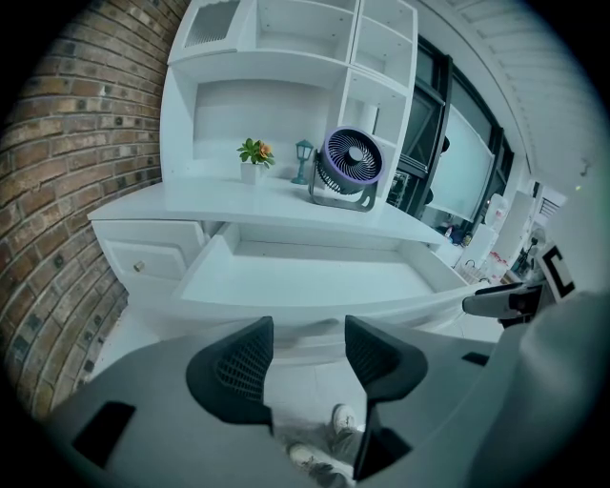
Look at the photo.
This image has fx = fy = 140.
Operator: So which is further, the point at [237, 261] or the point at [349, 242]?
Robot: the point at [349, 242]
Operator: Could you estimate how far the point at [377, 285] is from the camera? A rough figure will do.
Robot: ~25 cm
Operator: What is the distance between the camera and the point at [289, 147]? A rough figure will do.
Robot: ~69 cm
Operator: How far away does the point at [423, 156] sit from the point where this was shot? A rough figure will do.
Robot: ~109 cm
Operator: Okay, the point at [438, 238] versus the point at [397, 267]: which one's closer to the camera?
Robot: the point at [438, 238]
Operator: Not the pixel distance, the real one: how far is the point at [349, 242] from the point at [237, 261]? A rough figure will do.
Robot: ~31 cm
